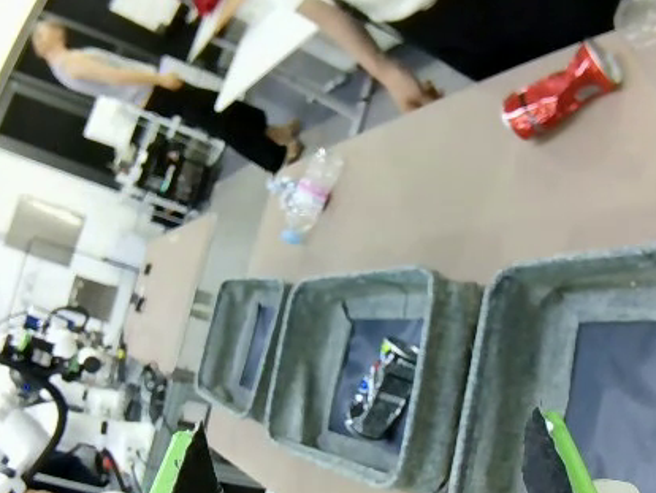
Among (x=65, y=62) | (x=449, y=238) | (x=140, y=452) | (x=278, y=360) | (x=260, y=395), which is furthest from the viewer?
(x=65, y=62)

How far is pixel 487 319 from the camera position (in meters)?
0.453

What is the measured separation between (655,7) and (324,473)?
654 mm

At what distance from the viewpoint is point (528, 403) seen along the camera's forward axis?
1.518ft

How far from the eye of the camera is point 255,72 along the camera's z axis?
2314 millimetres

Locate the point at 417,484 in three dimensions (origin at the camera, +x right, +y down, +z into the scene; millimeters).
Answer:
(85, 224, 513)

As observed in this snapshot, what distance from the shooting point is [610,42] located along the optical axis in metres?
0.531

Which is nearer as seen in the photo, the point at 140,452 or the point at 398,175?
the point at 398,175

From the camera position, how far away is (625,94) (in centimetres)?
50.0

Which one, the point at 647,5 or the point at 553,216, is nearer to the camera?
the point at 647,5

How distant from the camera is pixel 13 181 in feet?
18.145

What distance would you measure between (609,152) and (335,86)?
3.087 m

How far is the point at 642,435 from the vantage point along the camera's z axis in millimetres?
372

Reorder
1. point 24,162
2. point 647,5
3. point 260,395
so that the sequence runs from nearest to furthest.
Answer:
point 647,5
point 260,395
point 24,162

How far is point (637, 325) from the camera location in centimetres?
40.7

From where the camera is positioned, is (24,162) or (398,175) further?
(24,162)

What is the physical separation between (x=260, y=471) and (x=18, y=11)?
605.7 centimetres

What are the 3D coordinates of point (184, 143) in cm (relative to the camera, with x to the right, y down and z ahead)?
(-131.5, -95.4, 517.4)

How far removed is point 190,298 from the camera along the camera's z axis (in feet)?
6.418

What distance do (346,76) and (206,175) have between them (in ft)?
7.334

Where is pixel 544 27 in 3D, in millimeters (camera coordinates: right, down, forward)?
(308, -317, 754)

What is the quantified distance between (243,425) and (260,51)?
178.4cm

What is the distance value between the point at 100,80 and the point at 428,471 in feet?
10.209
